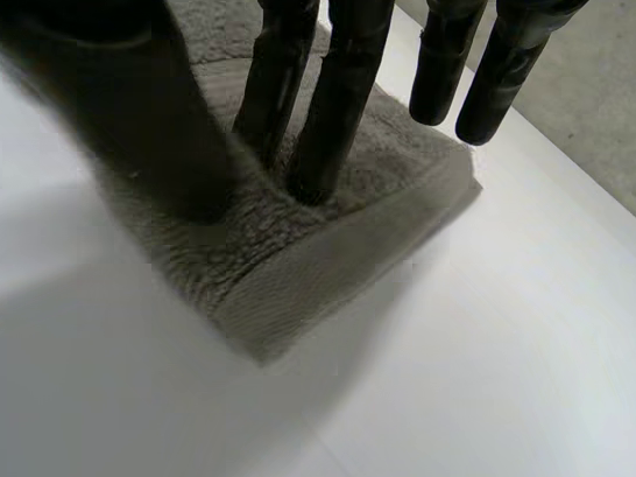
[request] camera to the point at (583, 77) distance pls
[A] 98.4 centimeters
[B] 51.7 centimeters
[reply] [B] 51.7 centimeters
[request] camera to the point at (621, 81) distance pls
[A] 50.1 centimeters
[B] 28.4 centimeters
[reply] [A] 50.1 centimeters
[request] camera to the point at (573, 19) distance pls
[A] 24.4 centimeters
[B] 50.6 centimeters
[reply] [B] 50.6 centimeters
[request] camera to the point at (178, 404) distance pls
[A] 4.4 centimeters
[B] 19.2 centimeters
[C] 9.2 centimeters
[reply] [B] 19.2 centimeters
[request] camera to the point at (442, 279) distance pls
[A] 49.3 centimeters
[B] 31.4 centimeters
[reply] [B] 31.4 centimeters
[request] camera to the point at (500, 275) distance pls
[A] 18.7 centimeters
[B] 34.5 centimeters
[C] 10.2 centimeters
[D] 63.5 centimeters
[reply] [B] 34.5 centimeters
